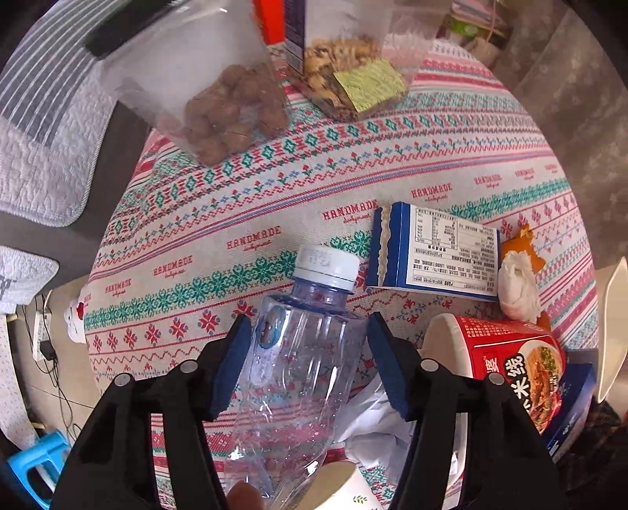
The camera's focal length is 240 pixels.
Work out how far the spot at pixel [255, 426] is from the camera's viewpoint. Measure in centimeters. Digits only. 10.6
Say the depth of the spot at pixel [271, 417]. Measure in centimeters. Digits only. 10.6
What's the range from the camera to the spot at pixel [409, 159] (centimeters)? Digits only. 16.8
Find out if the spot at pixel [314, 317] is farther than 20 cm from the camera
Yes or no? No
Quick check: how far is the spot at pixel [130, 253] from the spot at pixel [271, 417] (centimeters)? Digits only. 17.7
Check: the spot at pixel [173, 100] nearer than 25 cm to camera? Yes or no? Yes
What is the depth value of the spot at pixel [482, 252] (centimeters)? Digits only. 14.2
